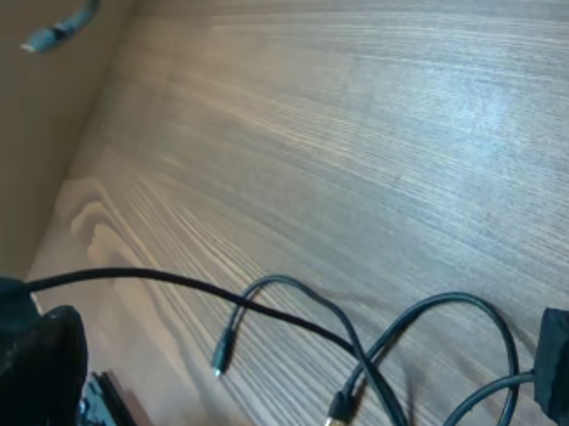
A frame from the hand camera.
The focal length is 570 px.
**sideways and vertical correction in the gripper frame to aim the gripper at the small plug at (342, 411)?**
Right by 1.6 centimeters, down by 29.2 centimeters.

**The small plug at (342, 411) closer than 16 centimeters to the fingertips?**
No.

